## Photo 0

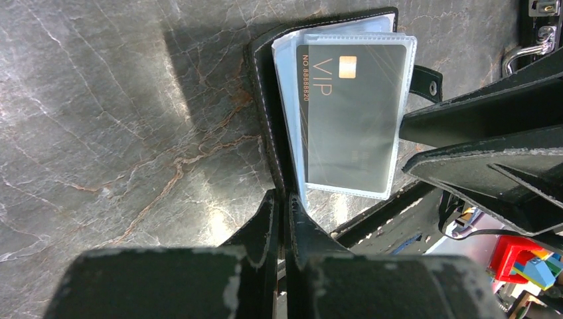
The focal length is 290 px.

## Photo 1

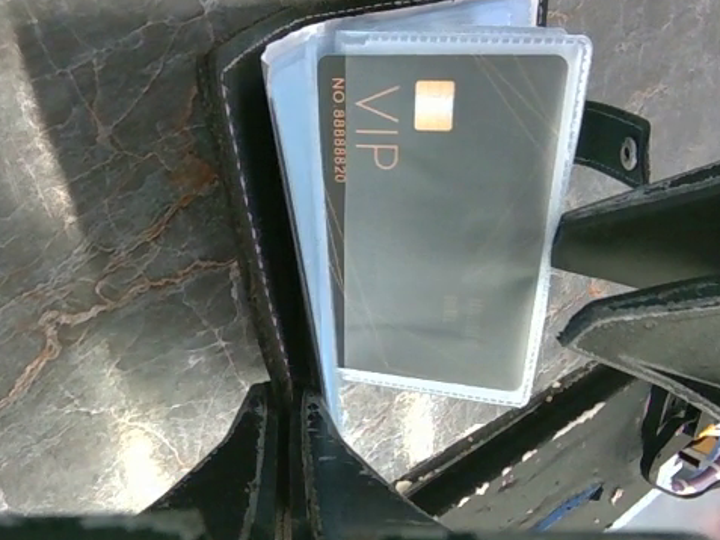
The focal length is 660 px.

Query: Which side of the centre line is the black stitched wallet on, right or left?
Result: right
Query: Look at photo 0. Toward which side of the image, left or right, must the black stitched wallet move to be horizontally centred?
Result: left
